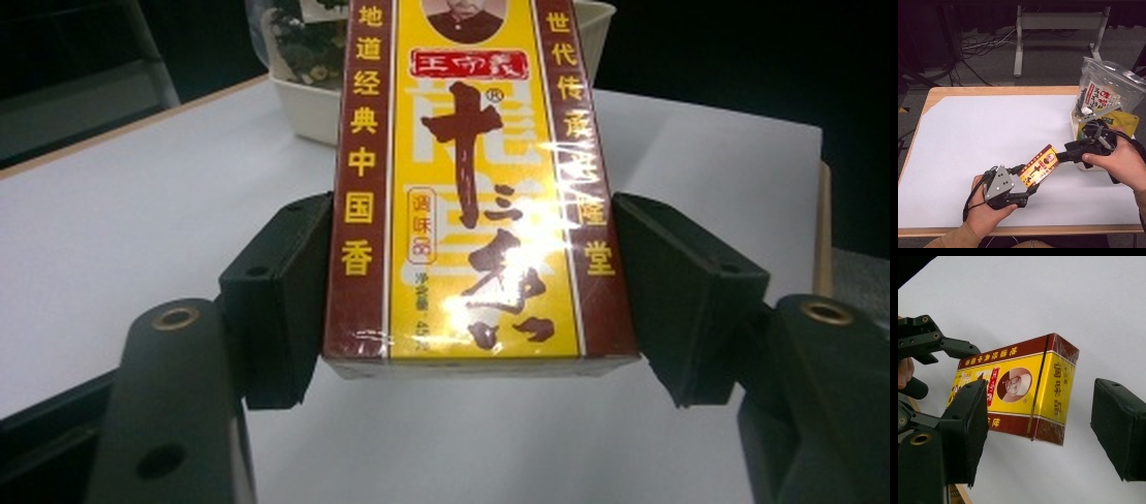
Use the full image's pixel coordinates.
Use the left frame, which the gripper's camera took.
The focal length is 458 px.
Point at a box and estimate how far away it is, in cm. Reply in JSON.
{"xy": [477, 190], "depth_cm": 8.8}
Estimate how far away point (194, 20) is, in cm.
203.7
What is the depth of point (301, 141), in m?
0.376
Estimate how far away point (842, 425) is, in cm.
4.7
